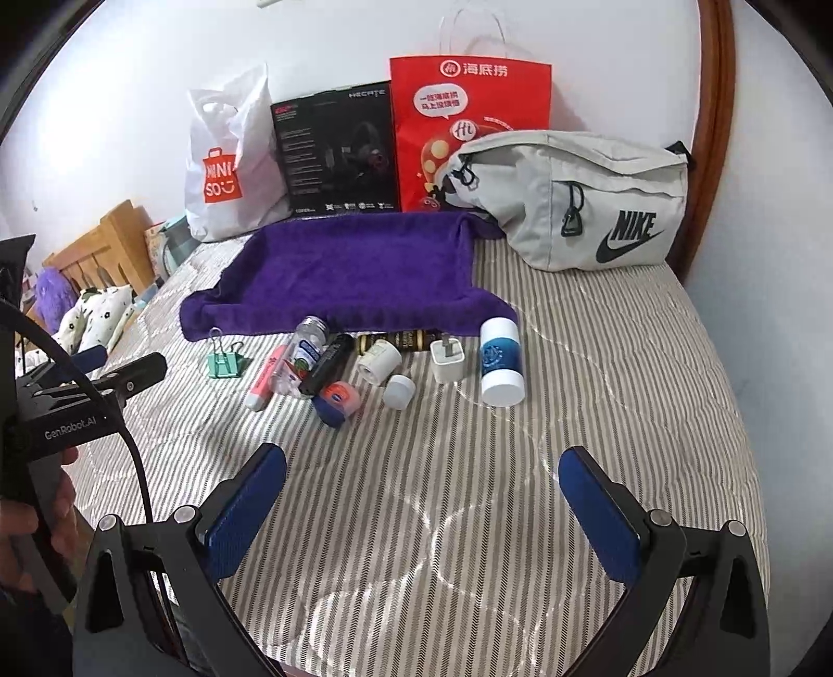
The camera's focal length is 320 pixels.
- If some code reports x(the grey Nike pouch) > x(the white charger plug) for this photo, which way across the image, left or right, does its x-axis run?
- right
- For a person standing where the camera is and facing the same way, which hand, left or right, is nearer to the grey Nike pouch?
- right
